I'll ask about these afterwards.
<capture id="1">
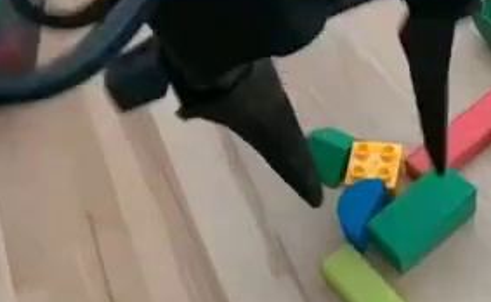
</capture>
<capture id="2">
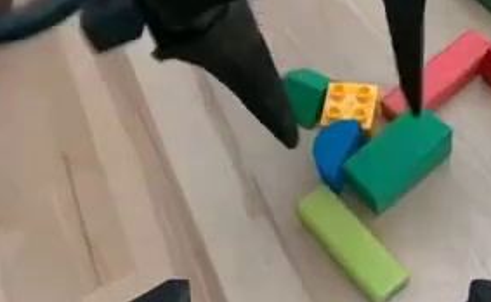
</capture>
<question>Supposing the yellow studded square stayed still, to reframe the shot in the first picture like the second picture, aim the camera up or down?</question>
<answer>down</answer>
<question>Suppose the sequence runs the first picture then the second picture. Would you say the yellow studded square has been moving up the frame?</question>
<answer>yes</answer>
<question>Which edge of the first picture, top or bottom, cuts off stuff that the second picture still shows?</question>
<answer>bottom</answer>
